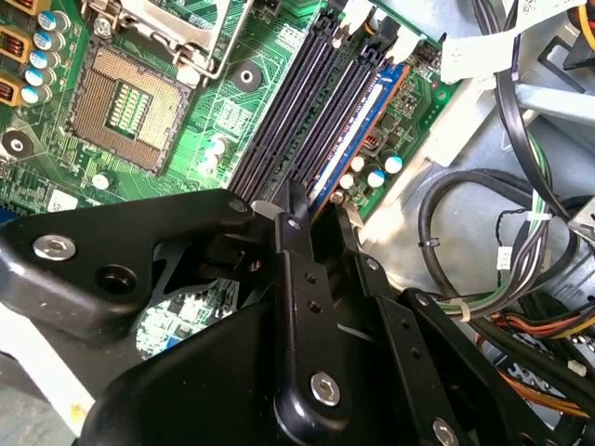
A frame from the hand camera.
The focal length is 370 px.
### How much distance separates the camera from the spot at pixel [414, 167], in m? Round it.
It's about 0.18 m away.

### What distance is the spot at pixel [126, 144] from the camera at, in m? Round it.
0.16 m, roughly.

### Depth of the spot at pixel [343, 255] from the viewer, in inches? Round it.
It's 5 in away.

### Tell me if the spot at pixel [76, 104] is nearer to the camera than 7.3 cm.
no

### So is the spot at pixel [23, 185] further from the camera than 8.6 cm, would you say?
yes

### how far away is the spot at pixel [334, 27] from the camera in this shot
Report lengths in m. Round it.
Its depth is about 0.13 m.

